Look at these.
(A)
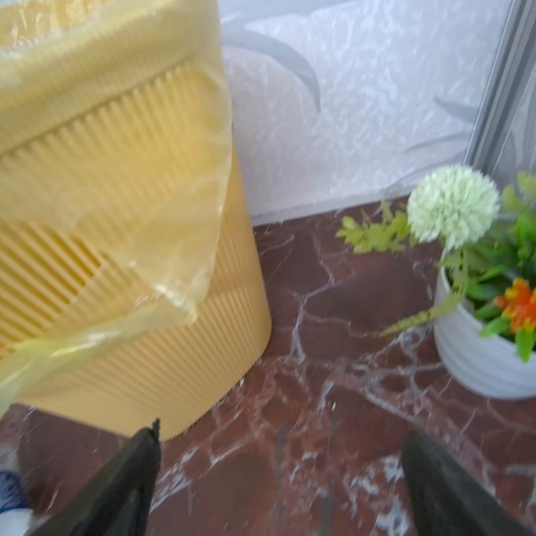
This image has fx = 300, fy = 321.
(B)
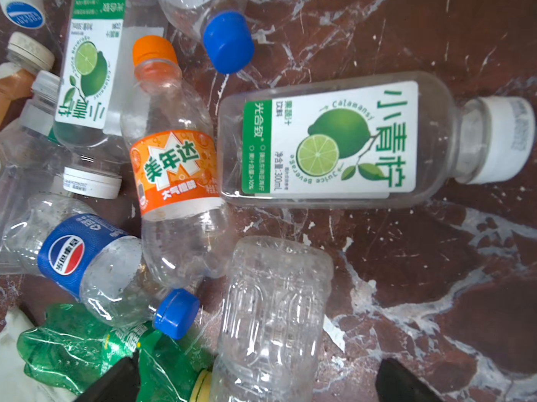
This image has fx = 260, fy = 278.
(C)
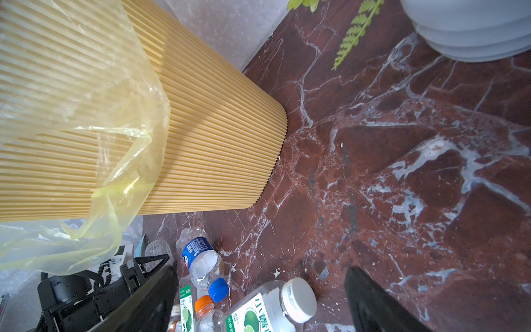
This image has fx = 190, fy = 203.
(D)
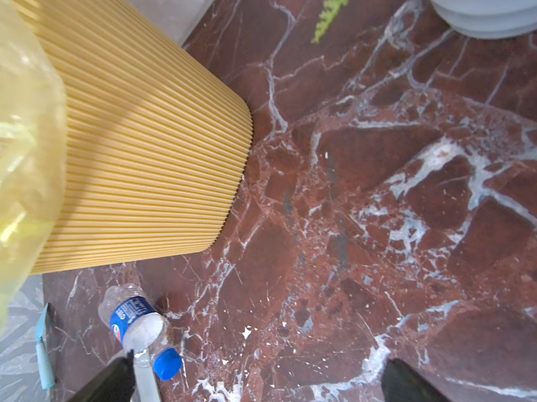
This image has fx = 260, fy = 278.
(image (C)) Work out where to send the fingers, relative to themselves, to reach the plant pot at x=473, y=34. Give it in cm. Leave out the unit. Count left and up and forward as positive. -14.7, +10.6, +8.7
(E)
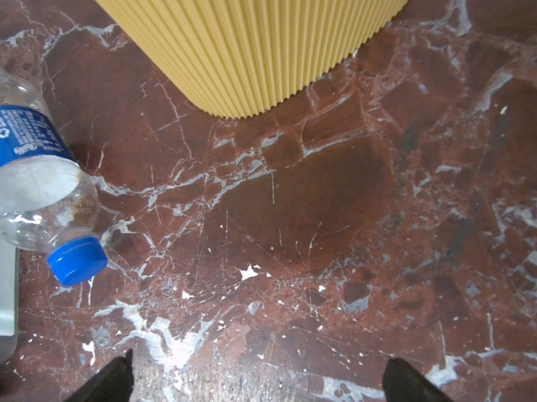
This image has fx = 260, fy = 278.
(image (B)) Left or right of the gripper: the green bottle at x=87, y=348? left
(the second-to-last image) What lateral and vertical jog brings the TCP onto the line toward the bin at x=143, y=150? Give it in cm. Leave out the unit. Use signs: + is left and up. +8.3, +4.5
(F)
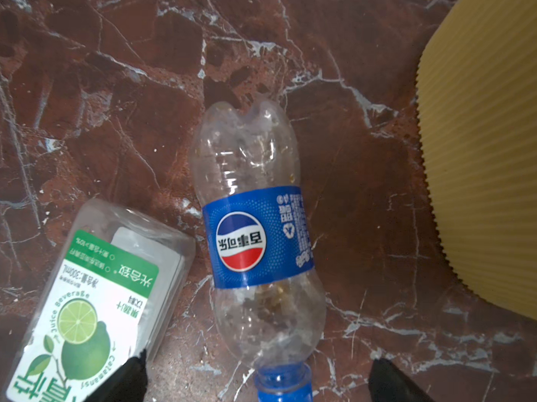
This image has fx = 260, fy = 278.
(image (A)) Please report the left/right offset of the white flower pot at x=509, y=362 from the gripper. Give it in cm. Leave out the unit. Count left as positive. -16.1
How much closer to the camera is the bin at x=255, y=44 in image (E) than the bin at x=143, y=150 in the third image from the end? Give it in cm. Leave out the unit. 7.5
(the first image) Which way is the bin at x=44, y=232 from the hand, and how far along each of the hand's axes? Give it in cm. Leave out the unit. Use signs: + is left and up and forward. +9.0, +4.6, +5.2
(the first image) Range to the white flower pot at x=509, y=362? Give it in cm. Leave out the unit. 20.5
